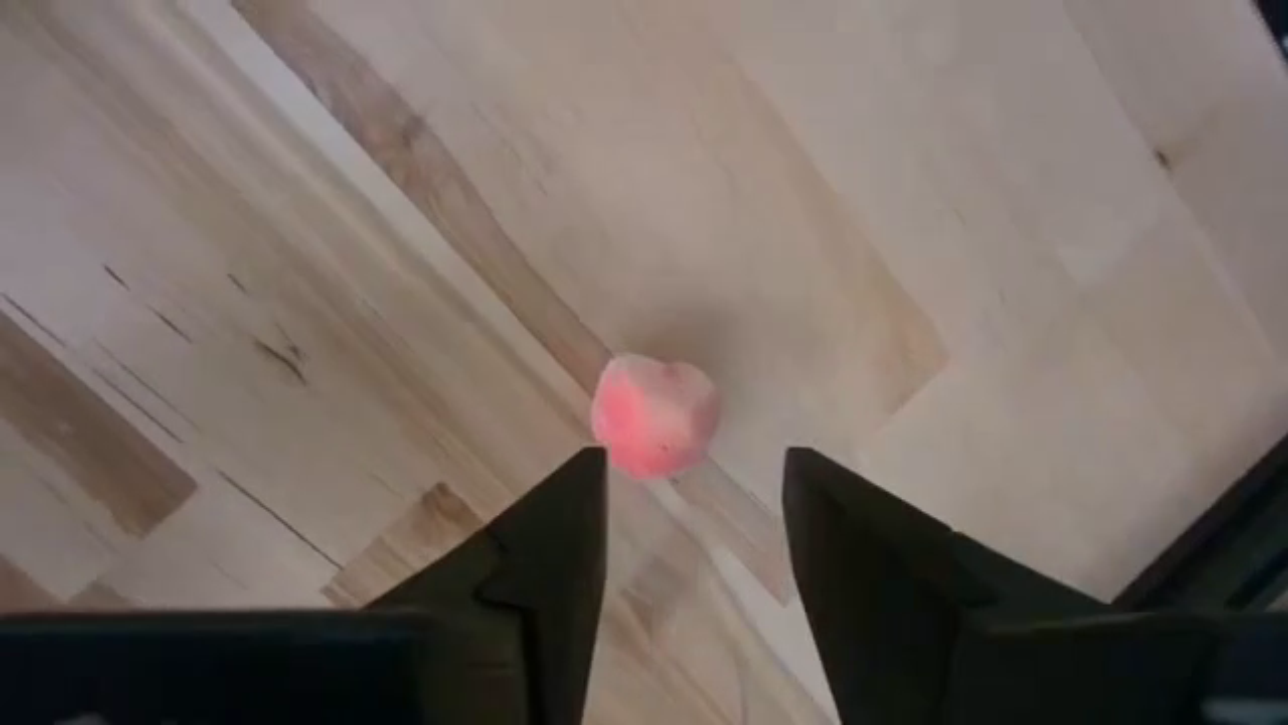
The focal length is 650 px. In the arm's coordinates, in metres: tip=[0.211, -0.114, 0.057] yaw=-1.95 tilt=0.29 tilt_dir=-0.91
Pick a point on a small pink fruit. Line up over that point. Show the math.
Small pink fruit: at (655, 409)
Going straight down, the gripper lands at: (664, 430)
Offset right in the image ≈ -0.002 m
Offset up in the image ≈ 0.005 m
Image right, in the arm's axes = (cos(yaw), sin(yaw)) = (cos(-1.95), sin(-1.95)) = (-0.370, -0.929)
Image up, in the arm's axes = (-sin(yaw), cos(yaw)) = (0.929, -0.370)
Move = offset right * image right + offset up * image up = -0.002 * (-0.370, -0.929) + 0.005 * (0.929, -0.370) = (0.005, 0.000) m
Target = tip + move = (0.211, -0.114) + (0.005, 0.000) = (0.216, -0.114) m
Distance to move = sqrt(0.005^2 + 0.000^2) = 0.005 m
Already lined up (within 0.02 m)? 0.005 < 0.02, so yes
